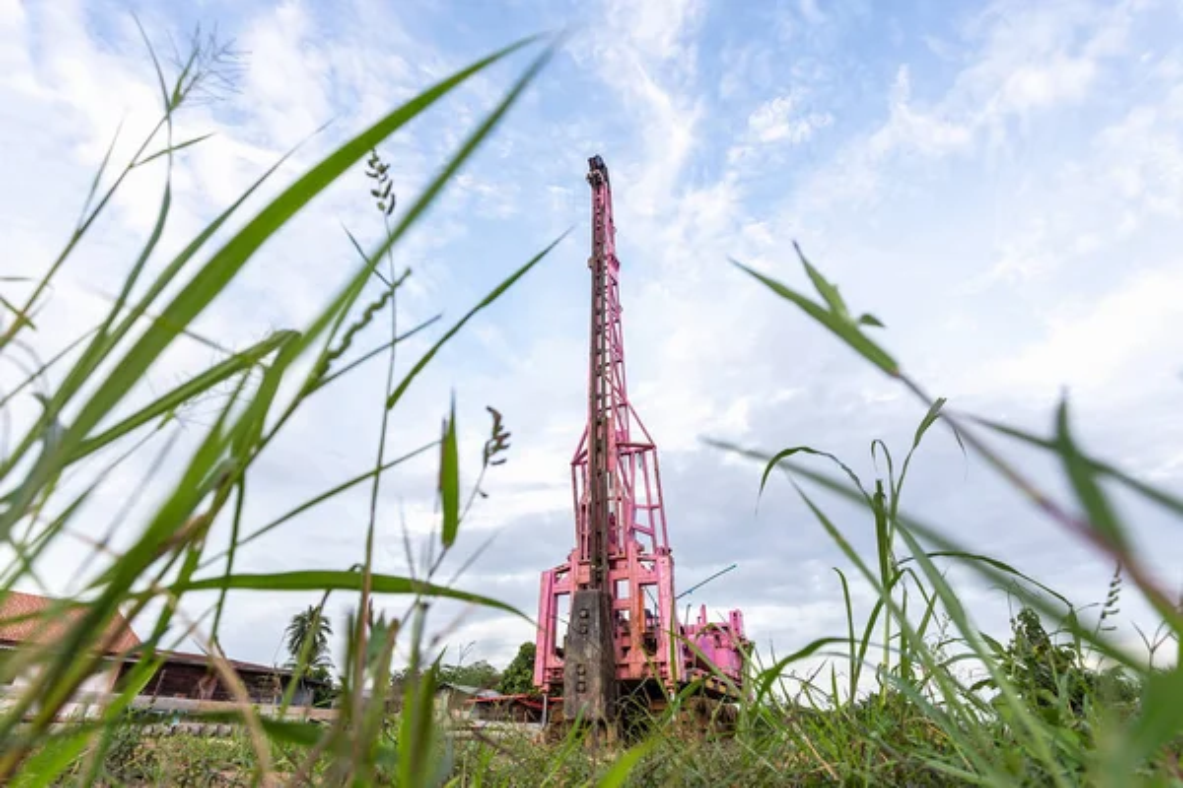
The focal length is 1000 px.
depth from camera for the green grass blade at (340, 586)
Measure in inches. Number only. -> 22.3
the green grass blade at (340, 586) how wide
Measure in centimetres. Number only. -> 1.1
